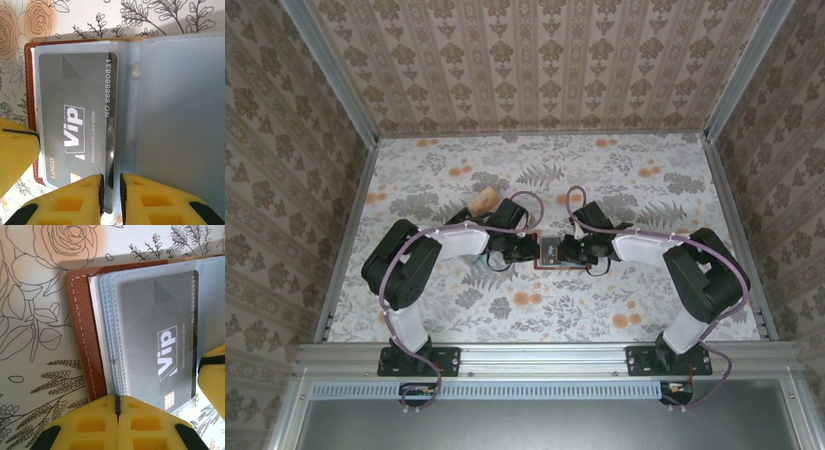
[request] What advance is still needed to bring the fingertips level with the black card near (x=76, y=94), in mm? A rough figure will do.
[reply] 25mm.
[request] need the TCP aimed at the black card near (x=76, y=94), camera frame up or down?
[reply] Up.
[request] What's the sideways correction so the jaws line up with the black card near (x=76, y=94), in mm? A rough figure will do.
[reply] 19mm to the left.
